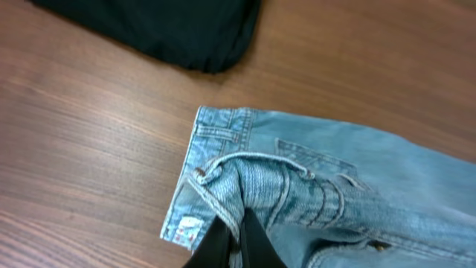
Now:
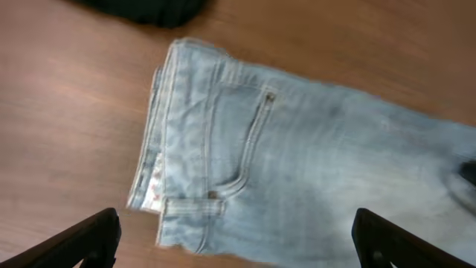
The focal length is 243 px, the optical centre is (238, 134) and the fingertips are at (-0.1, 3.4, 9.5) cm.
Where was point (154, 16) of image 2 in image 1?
[201, 64]
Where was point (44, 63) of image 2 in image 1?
[108, 98]
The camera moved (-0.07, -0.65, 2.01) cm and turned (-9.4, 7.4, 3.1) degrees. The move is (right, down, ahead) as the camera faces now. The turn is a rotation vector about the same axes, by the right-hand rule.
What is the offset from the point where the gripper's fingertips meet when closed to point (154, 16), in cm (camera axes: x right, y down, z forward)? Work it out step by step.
Match in image 1: (201, 64)
Lens distortion: small
Without the rotation = (201, 64) rotated by (9.4, -7.4, -3.1) degrees = (159, 18)
Shift in x = 159 − 154 = 5 px, too small to triangulate
Depth ≈ 22.5 cm
Right of the camera ≈ -7.9 cm
Down from the camera ≈ -11.1 cm
Offset = (right, down, depth) − fingertips = (-7.9, -11.1, 22.5) − (-0.1, 3.4, 9.5) = (-7.8, -14.5, 13.0) cm
Between the fingers? no
